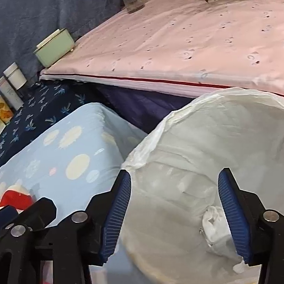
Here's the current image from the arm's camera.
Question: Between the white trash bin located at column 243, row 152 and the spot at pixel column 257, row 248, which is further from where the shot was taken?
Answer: the white trash bin located at column 243, row 152

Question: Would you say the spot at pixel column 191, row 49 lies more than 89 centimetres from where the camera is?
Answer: no

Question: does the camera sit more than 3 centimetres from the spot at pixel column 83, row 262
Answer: yes

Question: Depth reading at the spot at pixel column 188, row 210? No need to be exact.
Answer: roughly 37 centimetres

